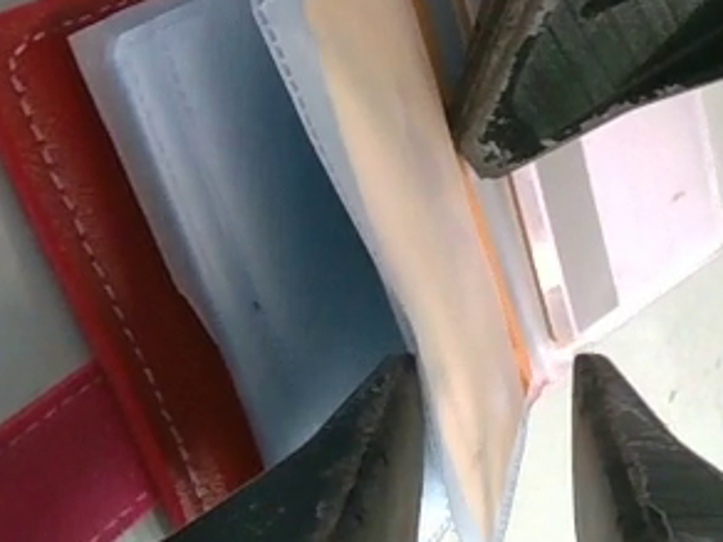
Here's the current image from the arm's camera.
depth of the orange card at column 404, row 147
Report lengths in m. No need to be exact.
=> 0.16 m
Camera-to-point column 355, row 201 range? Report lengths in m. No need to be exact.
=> 0.15 m
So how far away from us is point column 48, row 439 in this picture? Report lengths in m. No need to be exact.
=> 0.13 m
